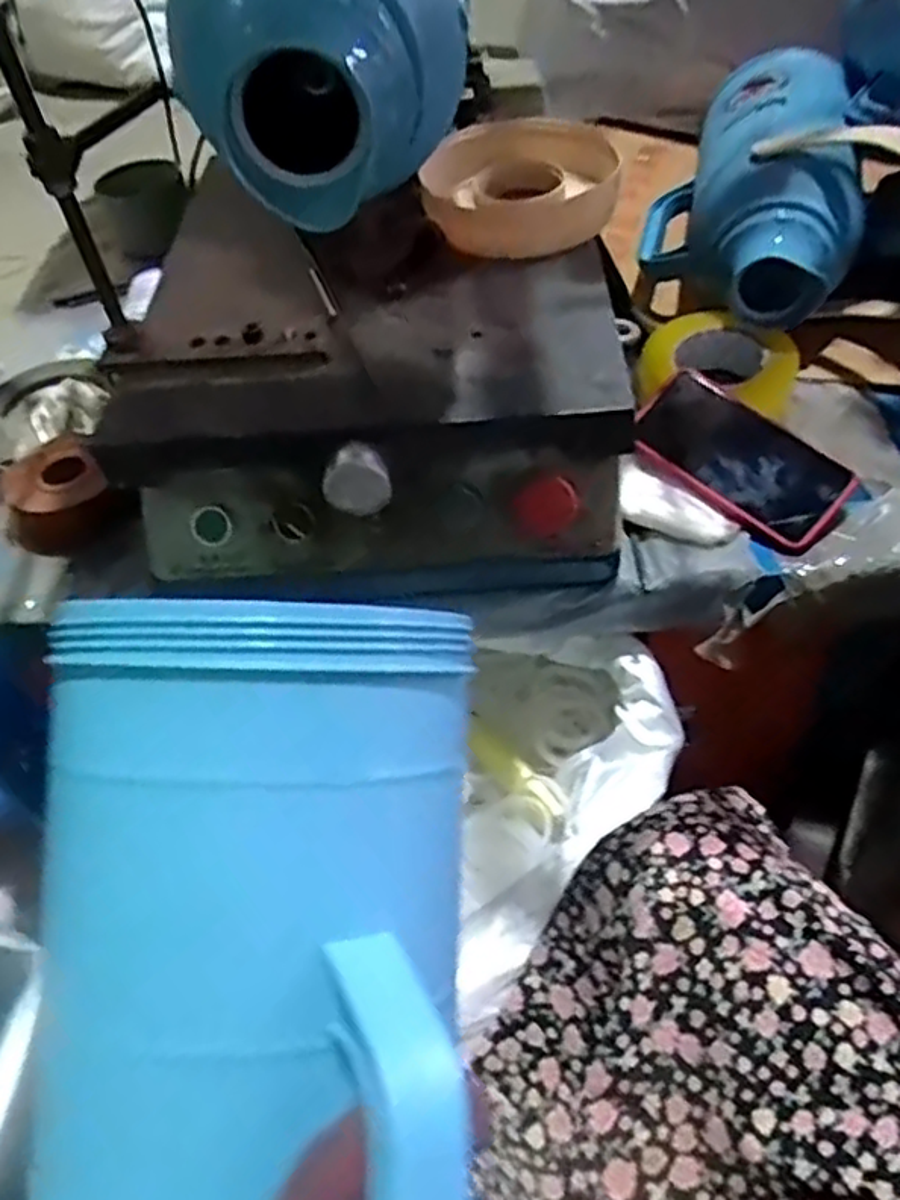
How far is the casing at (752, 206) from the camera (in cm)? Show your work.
Edges: (840, 64), (712, 291)
Physical size ≈ 24.6 cm
Size in the image = sqrt((840 - 712)^2 + (291 - 64)^2) = 261 px
Focal length ≈ 850 px
Depth = focal length * physical size / size in the image = 850 * 24.6 / 261 = 80.1 cm
